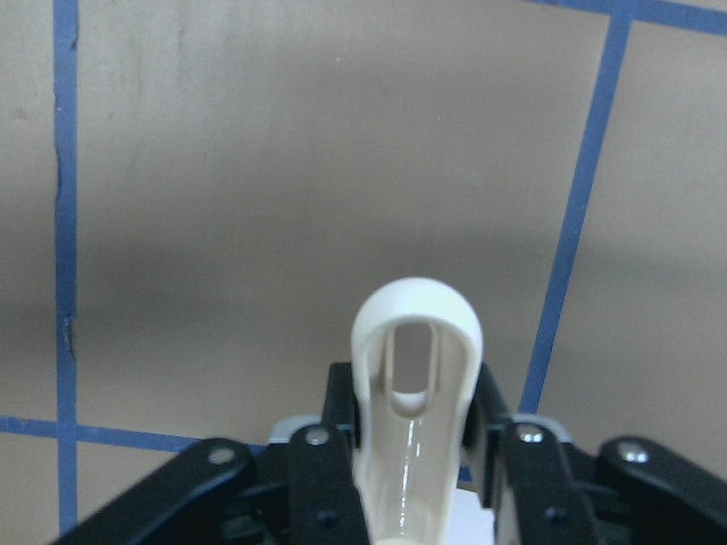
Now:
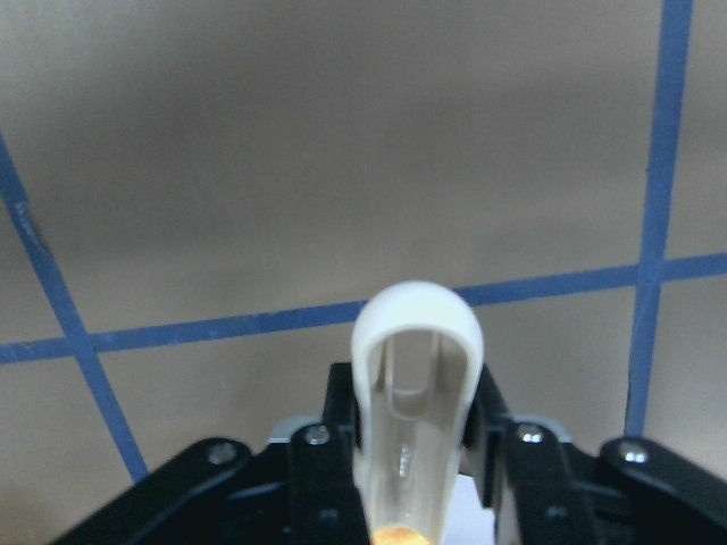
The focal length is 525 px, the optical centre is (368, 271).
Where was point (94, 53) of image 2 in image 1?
[168, 240]
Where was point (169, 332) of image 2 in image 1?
[143, 439]
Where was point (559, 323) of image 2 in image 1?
hidden
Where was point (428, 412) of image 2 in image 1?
moved
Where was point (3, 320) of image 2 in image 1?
[12, 397]
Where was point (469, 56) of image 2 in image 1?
hidden
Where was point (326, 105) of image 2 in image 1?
[316, 314]
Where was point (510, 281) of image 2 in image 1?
hidden
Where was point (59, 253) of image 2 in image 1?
[81, 359]
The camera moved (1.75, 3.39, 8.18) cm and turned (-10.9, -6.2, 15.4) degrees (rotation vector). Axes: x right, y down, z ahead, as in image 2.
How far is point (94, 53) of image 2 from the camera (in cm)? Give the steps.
In image 1: (168, 240)
Lens distortion: small
With the camera's turn undone = (168, 240) rotated by (10.9, 6.2, -15.4) degrees = (213, 188)
Shift in y = 188 - 53 = 135 px
Pixels from centre = 188 - 271 = -83 px
Depth = (focal length × move down - pixels from centre × move ahead) / shift = (525 × 3.39 - (-83) × 8.18) / 135 = (1779.75 - (-678.94)) / 135 = 2458.69 / 135 = 18.2 cm
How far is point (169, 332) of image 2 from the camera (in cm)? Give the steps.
In image 1: (143, 439)
Lens distortion: small
With the camera's turn undone = (143, 439) rotated by (10.9, 6.2, -15.4) degrees = (251, 373)
Shift in x = 251 - 169 = 82 px
Pixels from centre = 251 - 368 = -117 px
Depth = (focal length × move right - pixels from centre × move ahead) / shift = (525 × 1.75 - (-117) × 8.18) / 82 = (918.75 - (-957.06)) / 82 = 1875.81 / 82 = 22.9 cm
